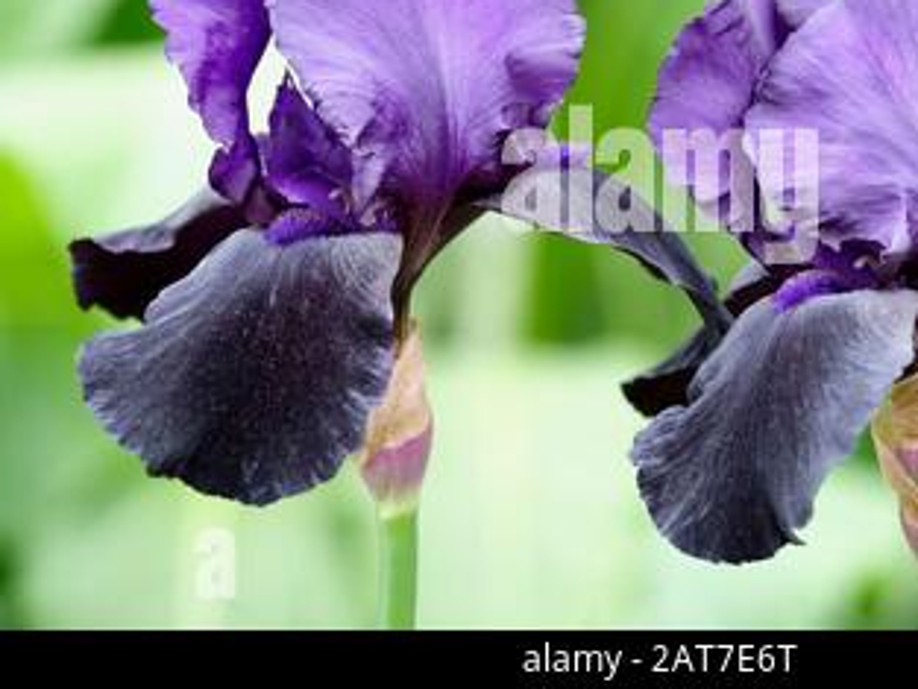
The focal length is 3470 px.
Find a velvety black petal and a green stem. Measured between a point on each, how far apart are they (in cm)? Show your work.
Velvety black petal: pixel (253, 365), depth ≈ 55.6 cm
Green stem: pixel (397, 570), depth ≈ 57.0 cm
Gap in the image plane ≈ 4.1 cm
Depth gap = 57.0 − 55.6 = 1.4 cm
Distance = √(gap in the image plane² + depth gap²) = √(4.1² + 1.4²) = 4.3 cm
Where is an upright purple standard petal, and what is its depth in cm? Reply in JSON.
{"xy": [423, 39], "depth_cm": 58.9}
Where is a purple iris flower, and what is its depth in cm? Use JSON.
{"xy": [878, 233], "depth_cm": 57.2}
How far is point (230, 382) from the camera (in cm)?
55.4
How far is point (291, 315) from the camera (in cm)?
56.0
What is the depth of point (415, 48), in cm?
58.9
